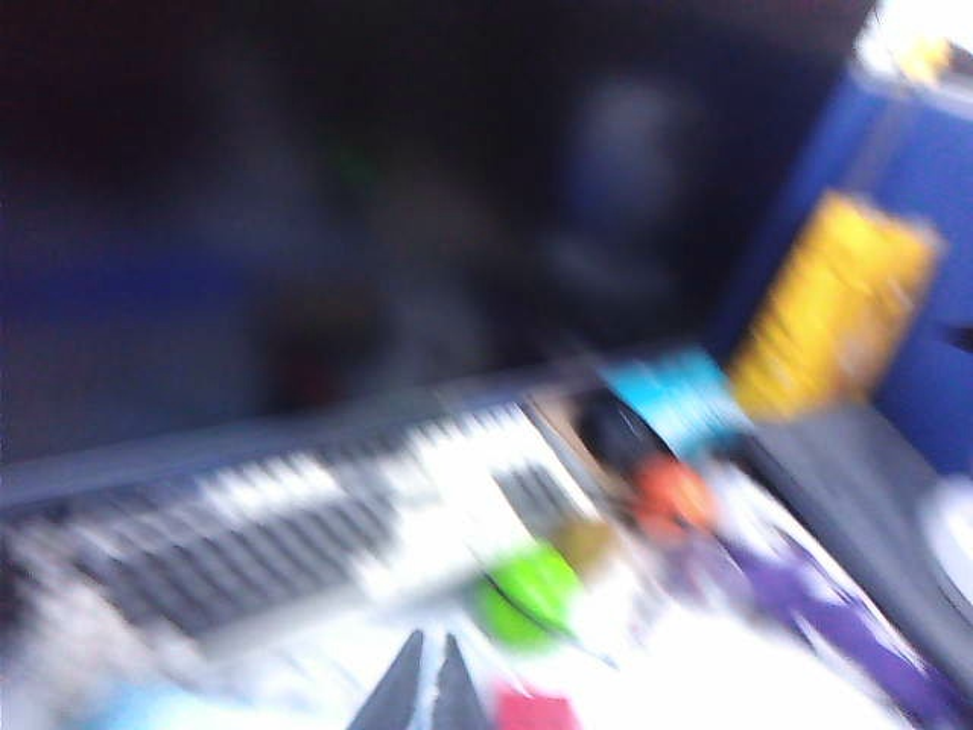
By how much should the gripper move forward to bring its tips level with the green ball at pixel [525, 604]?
30.0 centimeters
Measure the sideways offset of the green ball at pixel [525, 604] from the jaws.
Right by 2.5 centimeters
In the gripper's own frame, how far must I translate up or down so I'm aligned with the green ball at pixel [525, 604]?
Down by 32.4 centimeters
